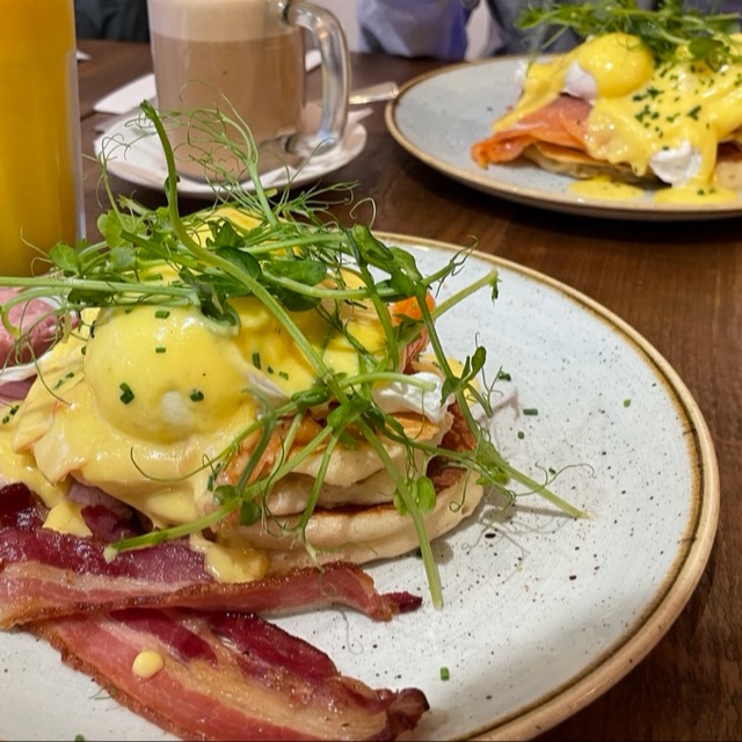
> In the real world, how wide is the eggs benedict seen at 248,422, in meters?
Approx. 0.129 m.
> How far from the camera would you say the eggs benedict seen at 248,422 is, in meters?
Approx. 0.313 m.
> Find the depth of the white speckled plate seen at 496,562. (in meters)
Approx. 0.324 m.
> Give the 3D distance separating the eggs benedict seen at 248,422 and the pea shoot garnish seen at 285,288. (in meters)
Approx. 0.039 m.
